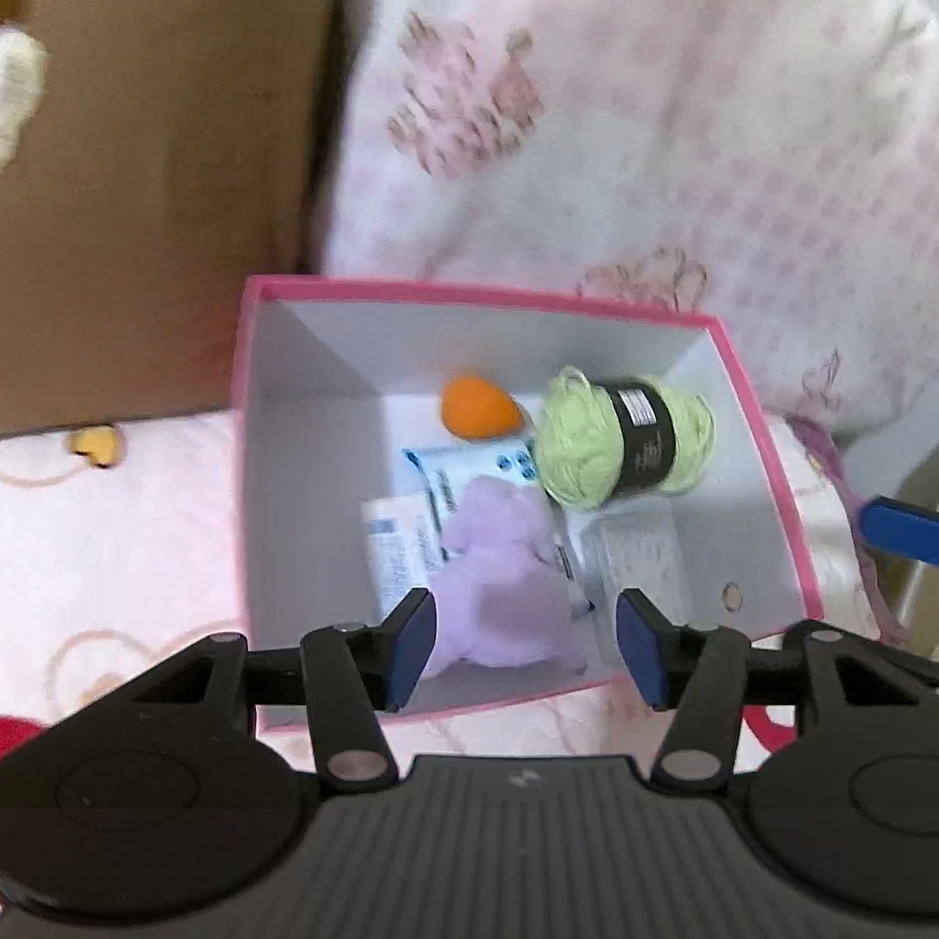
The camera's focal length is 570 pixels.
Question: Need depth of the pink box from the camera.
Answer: About 31.6 centimetres

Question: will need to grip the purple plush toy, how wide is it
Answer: About 7.2 centimetres

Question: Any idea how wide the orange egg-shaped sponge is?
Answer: About 4.8 centimetres

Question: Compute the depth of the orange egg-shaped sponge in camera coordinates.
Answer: About 34.3 centimetres

